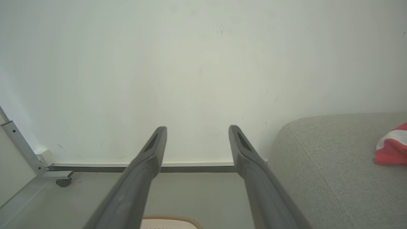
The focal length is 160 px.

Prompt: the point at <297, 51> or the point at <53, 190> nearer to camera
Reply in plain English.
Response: The point at <297, 51>, by the look of it.

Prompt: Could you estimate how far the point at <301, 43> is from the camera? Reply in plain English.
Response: It's about 46 centimeters away.

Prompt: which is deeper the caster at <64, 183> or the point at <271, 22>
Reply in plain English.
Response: I think the caster at <64, 183>.

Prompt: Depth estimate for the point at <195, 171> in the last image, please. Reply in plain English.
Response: 75 centimeters or so.

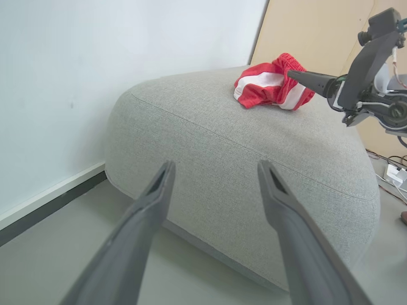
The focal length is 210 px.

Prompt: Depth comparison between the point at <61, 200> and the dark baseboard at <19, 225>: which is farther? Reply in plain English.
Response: the point at <61, 200>

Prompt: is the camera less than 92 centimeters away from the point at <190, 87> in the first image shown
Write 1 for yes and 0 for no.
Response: 1

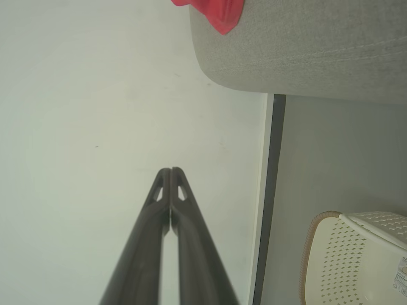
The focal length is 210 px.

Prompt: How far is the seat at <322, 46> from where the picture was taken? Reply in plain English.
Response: The camera is 17 centimeters from the seat at <322, 46>.

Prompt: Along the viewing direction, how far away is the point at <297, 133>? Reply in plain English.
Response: Approximately 63 centimeters.

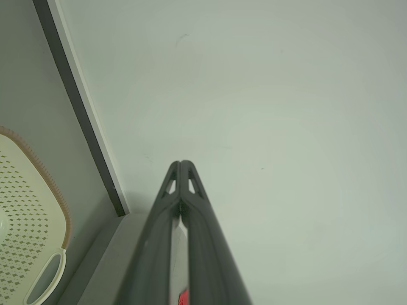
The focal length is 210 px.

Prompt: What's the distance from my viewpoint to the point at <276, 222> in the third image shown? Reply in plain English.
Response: Estimated at 71 centimeters.

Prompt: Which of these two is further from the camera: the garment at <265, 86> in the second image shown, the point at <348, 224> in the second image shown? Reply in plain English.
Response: The garment at <265, 86> in the second image shown lies farther out.

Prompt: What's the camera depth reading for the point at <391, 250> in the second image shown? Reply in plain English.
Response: Somewhere near 64 centimeters.

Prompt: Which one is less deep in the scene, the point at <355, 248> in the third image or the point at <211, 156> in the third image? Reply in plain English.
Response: Going with the point at <355, 248> in the third image.

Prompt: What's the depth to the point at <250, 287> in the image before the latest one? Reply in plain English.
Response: Around 84 centimeters.

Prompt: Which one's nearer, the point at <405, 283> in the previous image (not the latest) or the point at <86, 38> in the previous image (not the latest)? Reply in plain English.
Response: The point at <405, 283> in the previous image (not the latest) is closest.

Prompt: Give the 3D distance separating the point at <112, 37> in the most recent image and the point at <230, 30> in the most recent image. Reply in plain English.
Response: Around 27 centimeters, point to point.

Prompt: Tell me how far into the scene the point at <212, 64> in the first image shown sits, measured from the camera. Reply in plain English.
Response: Looks like 52 centimeters.

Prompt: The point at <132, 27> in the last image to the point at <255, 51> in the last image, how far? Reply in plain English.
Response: The distance is about 27 centimeters.

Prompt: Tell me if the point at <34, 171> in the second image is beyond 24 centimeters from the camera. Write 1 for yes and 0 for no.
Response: 1

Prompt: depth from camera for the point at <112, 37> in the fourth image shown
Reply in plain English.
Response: It's 46 centimeters away.

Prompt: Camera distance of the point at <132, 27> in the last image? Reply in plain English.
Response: About 45 centimeters from the camera.

